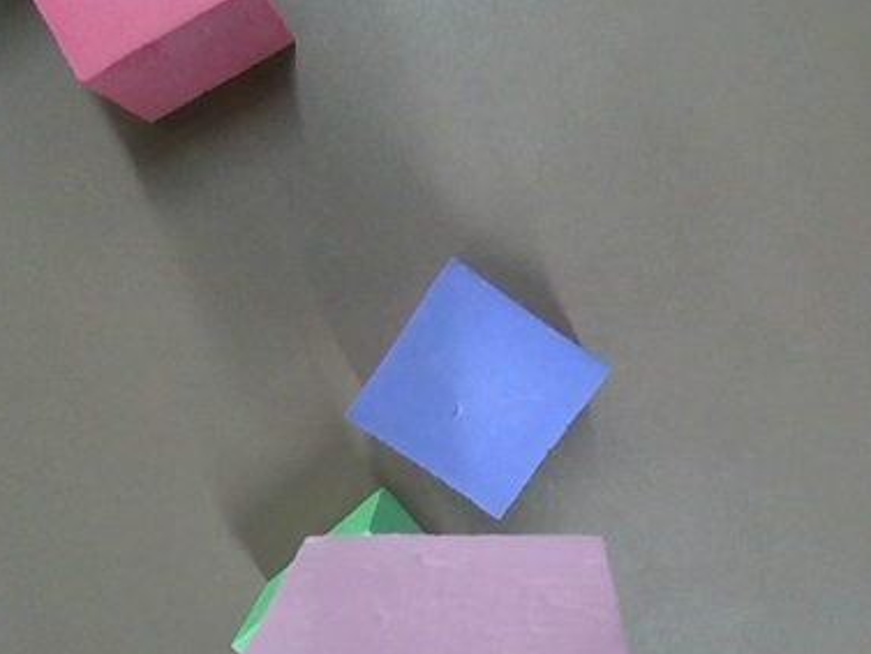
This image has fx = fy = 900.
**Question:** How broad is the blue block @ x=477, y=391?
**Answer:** 5.8 centimetres

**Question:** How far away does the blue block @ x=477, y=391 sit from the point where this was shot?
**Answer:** 27.9 centimetres

